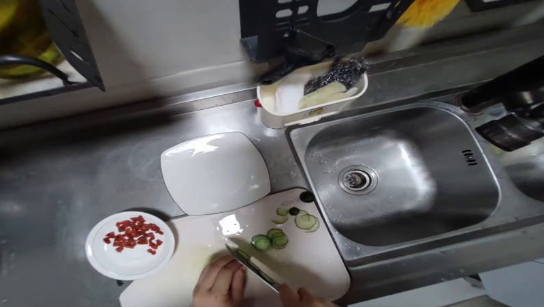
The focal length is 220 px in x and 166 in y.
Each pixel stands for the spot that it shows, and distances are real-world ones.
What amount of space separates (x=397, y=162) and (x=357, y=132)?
16.0 cm

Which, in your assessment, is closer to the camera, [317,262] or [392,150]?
[317,262]

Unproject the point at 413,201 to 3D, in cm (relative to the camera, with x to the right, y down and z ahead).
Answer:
(38.4, 17.8, 60.6)

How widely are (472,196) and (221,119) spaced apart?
0.597m

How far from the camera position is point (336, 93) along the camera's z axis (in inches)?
14.96

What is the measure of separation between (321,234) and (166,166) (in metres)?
0.324

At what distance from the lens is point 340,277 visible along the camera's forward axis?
1.151 ft

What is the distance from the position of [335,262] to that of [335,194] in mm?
272

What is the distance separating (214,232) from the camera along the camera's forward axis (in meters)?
0.361

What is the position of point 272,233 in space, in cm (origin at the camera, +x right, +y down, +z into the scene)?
(0.0, 18.8, 36.2)

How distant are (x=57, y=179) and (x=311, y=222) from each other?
0.491 meters

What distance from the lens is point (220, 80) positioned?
0.383m

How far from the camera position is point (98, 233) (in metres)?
0.324

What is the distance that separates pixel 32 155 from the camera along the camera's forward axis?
1.237 ft

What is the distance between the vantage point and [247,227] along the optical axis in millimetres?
363

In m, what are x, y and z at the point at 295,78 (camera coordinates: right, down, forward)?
(0.036, -0.158, 0.386)

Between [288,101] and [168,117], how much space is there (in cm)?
22.4

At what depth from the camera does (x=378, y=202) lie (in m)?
0.609

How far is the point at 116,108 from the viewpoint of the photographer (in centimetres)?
36.4

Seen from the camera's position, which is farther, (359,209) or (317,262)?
(359,209)
